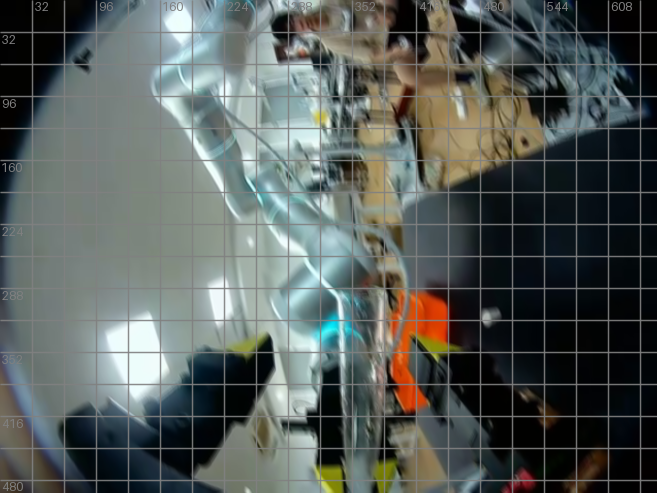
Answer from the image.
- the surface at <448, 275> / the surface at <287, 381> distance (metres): 6.37
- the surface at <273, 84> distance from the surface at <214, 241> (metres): 5.17
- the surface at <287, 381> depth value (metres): 5.43
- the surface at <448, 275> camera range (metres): 0.41
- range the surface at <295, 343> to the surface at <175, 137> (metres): 5.30
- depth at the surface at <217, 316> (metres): 2.65
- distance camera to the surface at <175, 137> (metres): 1.68
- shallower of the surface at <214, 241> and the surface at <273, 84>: surface at <214, 241>
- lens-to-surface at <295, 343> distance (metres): 5.42
